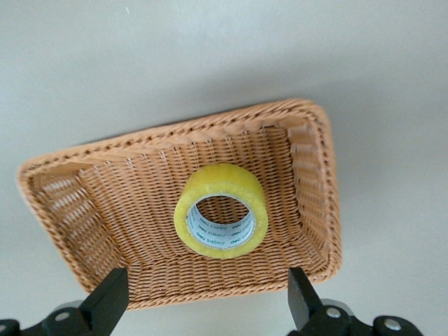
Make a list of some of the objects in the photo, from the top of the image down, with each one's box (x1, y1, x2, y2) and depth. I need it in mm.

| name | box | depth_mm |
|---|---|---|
| brown wicker basket | [19, 100, 342, 309] | 371 |
| yellow tape roll | [174, 163, 268, 259] | 333 |

